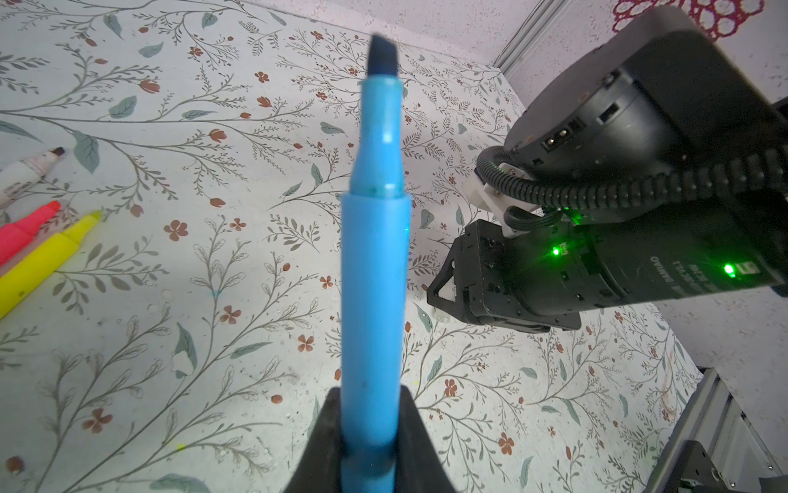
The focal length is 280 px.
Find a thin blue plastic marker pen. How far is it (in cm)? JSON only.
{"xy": [376, 202], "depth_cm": 5.3}
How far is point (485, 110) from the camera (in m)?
0.56
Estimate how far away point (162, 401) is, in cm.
17.9
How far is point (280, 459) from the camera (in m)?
0.19
